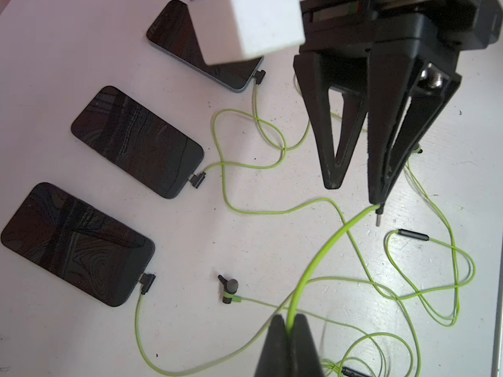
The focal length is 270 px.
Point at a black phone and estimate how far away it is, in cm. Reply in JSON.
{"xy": [59, 231], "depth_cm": 29.3}
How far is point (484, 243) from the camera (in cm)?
33.5
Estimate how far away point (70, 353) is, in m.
0.273
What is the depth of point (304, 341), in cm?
7.9
